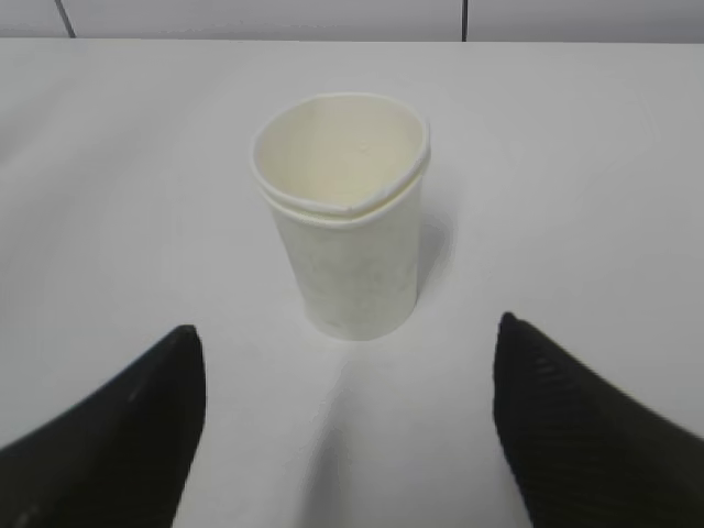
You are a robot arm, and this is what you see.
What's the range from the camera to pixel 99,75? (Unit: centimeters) 48.8
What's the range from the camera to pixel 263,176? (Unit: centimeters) 19.6
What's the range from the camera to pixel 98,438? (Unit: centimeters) 7.5
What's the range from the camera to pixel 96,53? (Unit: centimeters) 52.9
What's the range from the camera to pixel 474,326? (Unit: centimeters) 24.1
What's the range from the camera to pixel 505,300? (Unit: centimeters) 24.9
